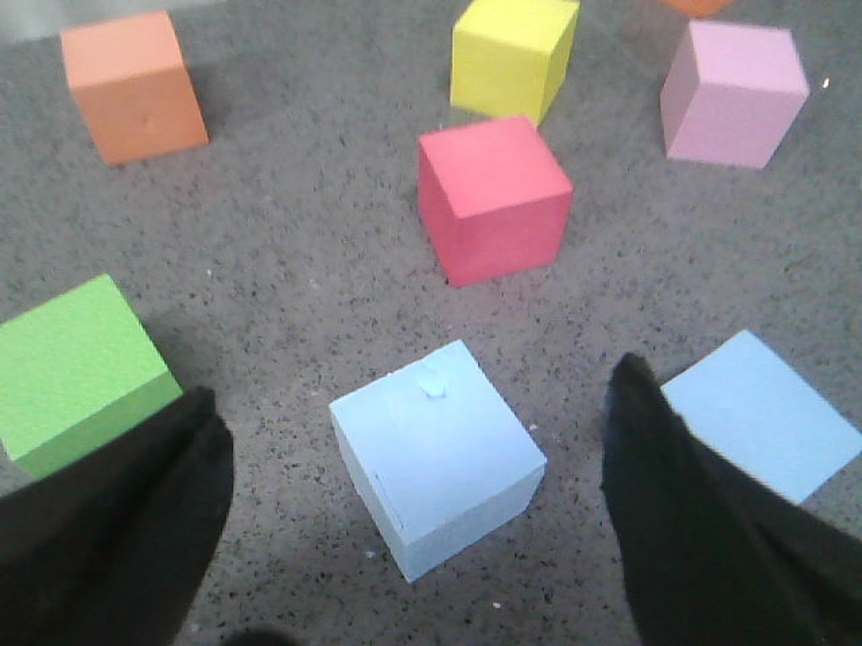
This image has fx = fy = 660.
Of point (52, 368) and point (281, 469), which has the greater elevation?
point (52, 368)

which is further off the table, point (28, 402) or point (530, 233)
point (28, 402)

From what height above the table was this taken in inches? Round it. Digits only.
11

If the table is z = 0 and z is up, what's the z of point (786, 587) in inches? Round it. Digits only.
9

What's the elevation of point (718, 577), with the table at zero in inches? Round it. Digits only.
8

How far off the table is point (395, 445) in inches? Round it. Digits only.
2

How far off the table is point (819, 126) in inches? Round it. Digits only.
0

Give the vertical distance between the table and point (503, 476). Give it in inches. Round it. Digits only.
2

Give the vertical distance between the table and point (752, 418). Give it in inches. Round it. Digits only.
3

